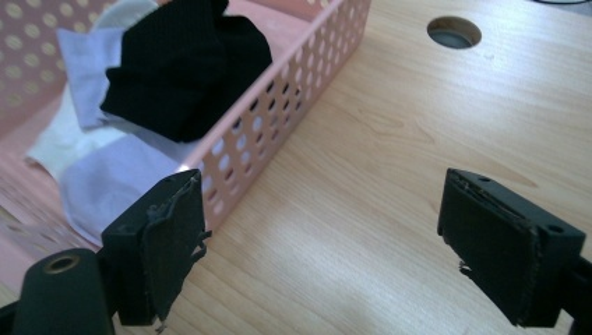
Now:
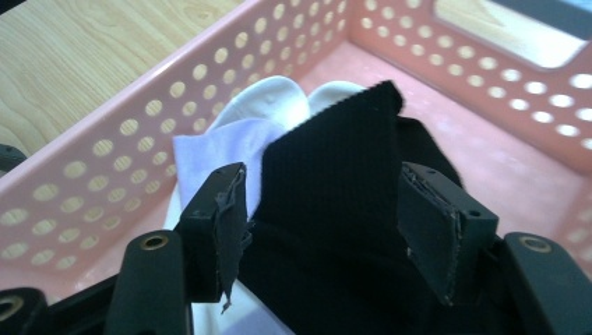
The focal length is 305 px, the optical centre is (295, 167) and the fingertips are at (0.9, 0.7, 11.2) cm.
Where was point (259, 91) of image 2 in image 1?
[126, 7]
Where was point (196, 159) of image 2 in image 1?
[79, 56]
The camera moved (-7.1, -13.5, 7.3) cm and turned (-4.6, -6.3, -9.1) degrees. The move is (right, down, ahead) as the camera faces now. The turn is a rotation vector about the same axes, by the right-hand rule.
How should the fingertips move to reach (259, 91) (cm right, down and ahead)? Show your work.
Same point in image 1: (126, 7)
Lens distortion: small
With the camera's turn undone = (126, 7) rotated by (4.6, 6.3, 9.1) degrees = (189, -39)
Disparity in y = -39 − 91 = -130 px
Pixels from centre = -39 − 167 = -206 px
Depth = (focal length × move down − pixels from centre × move ahead) / disparity = (305 × (-13.5) − (-206) × 7.3) / (-130) = (-4117.5 − (-1503.8)) / (-130) = -2613.7 / (-130) = 20.1 cm
Right of the camera = (x − centre x) × depth / focal length = (259 − 295) × 20.1 / 305 = -2.4 cm
Down from the camera = (y − centre y) × depth / focal length = (91 − 167) × 20.1 / 305 = -5.0 cm
Offset = (right, down, depth) − fingertips = (-2.4, -5.0, 20.1) − (0.9, 0.7, 11.2) = (-3.3, -5.7, 8.9) cm
Would the fingertips close on that exact spot? no
